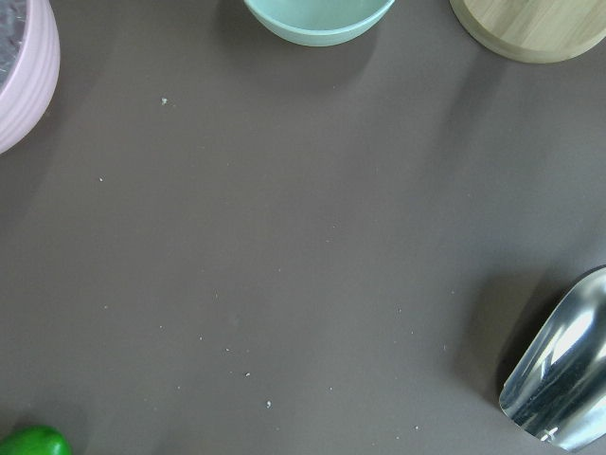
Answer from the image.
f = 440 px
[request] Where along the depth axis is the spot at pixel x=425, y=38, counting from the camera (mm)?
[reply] 368mm.
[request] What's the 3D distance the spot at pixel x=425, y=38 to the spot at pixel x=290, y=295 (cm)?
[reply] 24.1cm.
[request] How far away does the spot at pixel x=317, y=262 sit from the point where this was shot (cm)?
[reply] 34.8cm.
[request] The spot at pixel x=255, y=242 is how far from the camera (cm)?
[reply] 35.1cm.
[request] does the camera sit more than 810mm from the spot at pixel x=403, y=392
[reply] No.
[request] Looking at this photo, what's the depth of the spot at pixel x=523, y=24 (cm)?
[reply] 35.6cm.
